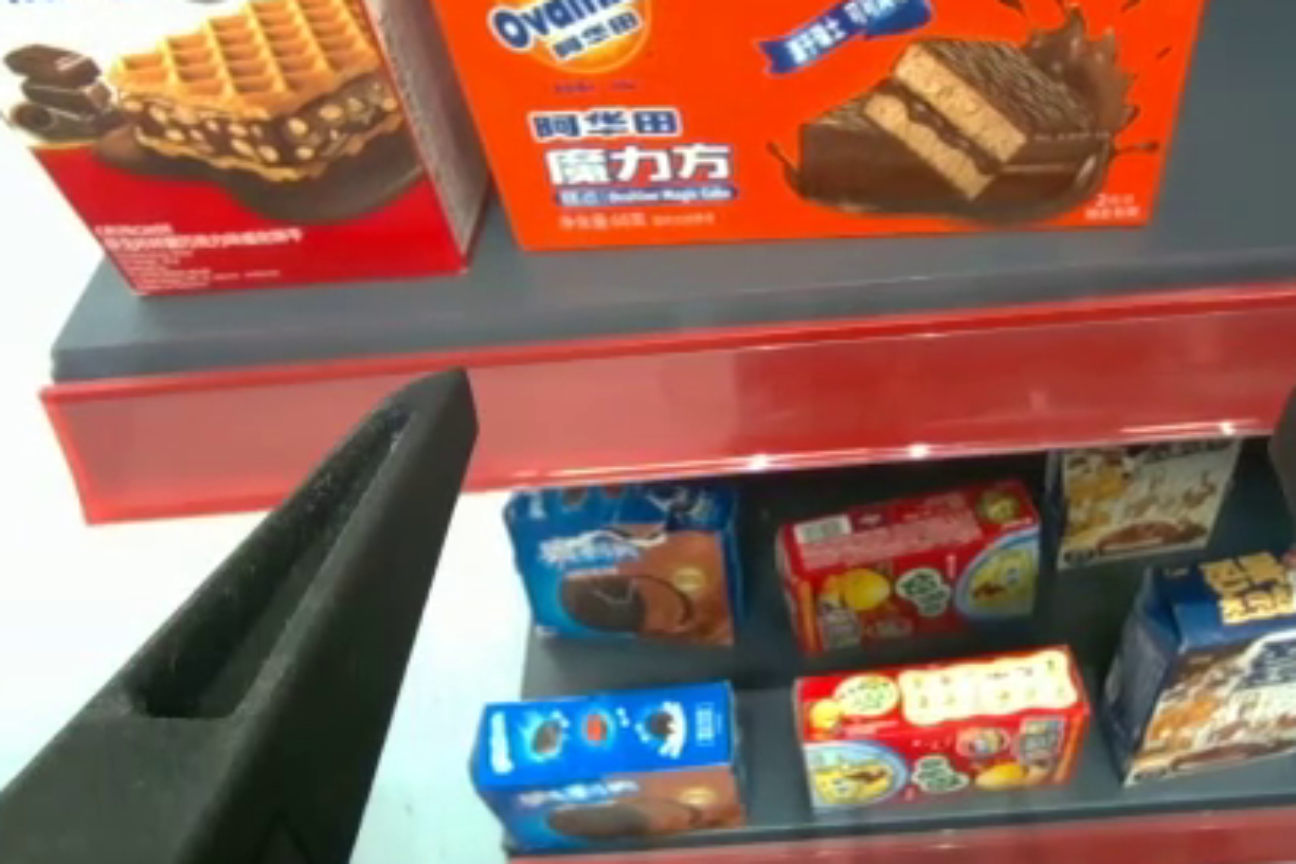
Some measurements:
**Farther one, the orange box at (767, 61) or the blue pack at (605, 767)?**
the blue pack

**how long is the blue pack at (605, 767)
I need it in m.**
about 0.123 metres

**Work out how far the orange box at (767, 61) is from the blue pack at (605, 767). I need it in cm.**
about 33.9 centimetres

